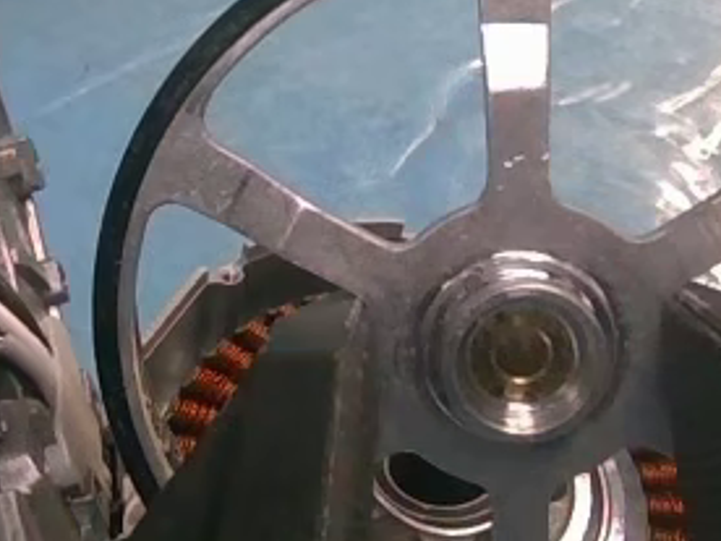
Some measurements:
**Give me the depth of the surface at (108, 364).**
approximately 4.3 in

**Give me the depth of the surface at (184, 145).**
approximately 3.9 in

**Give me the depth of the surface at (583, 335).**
approximately 3.8 in

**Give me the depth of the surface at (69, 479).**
approximately 4.3 in

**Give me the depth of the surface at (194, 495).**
approximately 2.7 in

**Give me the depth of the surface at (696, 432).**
approximately 3.3 in

